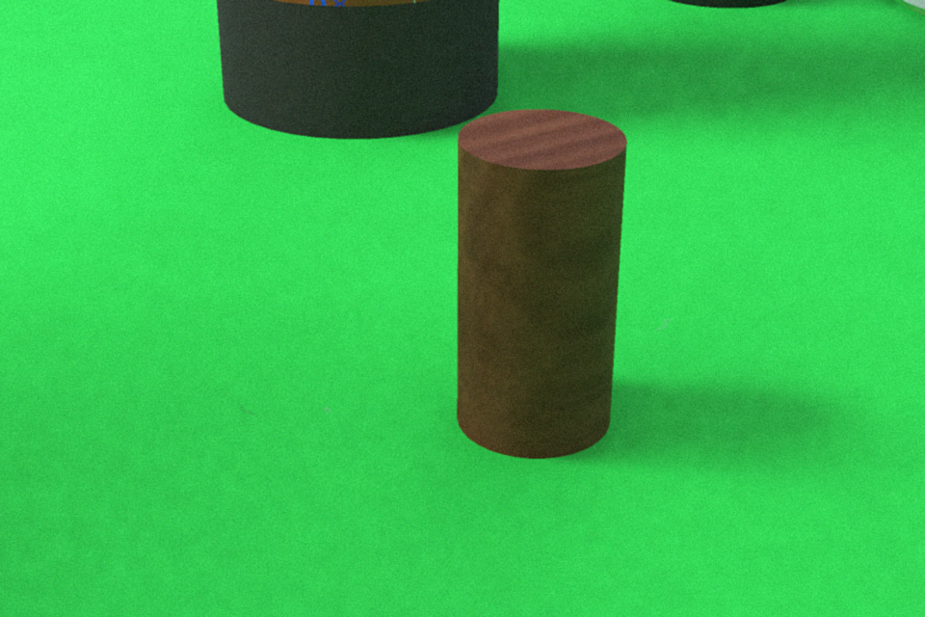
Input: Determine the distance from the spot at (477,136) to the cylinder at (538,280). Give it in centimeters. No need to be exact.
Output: About 3cm, straight-line.
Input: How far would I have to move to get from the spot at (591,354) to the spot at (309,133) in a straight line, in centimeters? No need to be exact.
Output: It comes to 18cm.
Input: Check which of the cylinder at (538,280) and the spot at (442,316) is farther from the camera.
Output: It's the spot at (442,316).
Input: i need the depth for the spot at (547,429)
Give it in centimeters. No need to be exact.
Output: Close to 28cm.
